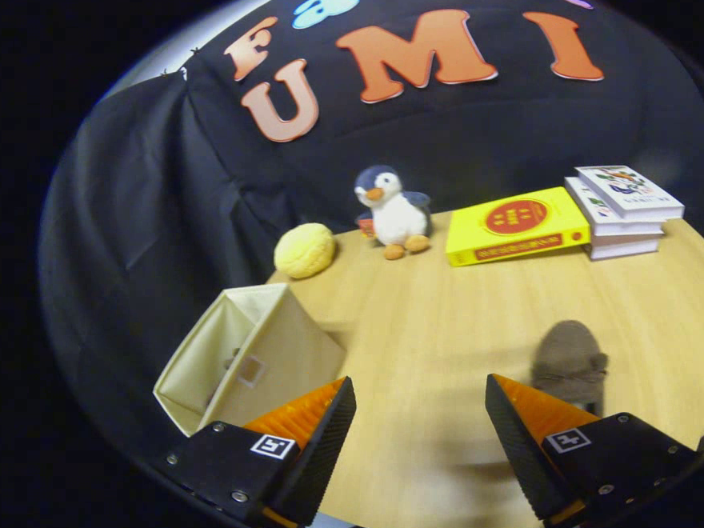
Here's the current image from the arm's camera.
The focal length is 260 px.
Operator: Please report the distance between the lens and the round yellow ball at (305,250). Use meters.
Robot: Roughly 0.63 m.
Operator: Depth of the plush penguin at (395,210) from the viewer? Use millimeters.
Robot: Its depth is about 540 mm.
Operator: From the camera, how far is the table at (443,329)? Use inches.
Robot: Its depth is about 14 in.
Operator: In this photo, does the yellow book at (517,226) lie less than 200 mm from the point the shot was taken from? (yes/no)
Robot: no
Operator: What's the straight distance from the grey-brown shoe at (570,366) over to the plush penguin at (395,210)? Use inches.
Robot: Around 18 in.
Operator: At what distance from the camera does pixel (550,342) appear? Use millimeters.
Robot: It's roughly 206 mm from the lens.
